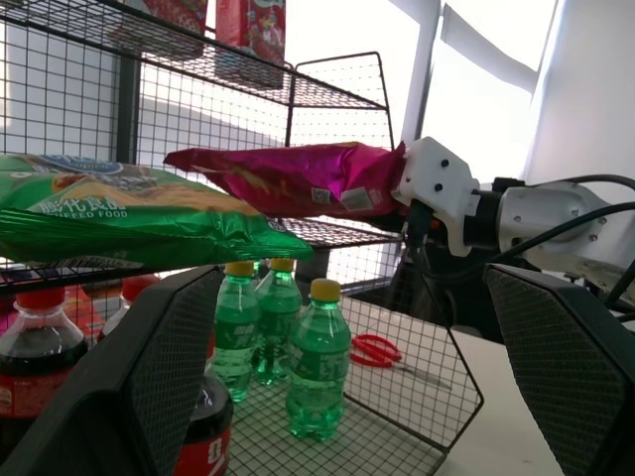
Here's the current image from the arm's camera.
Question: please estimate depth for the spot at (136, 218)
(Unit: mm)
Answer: About 162mm from the camera.

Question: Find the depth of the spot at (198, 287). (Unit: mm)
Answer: The camera is 86mm from the spot at (198, 287).

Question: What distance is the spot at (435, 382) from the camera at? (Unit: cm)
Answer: Maybe 53.7cm.

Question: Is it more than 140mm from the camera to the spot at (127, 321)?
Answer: no

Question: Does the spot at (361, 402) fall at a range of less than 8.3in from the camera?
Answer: no

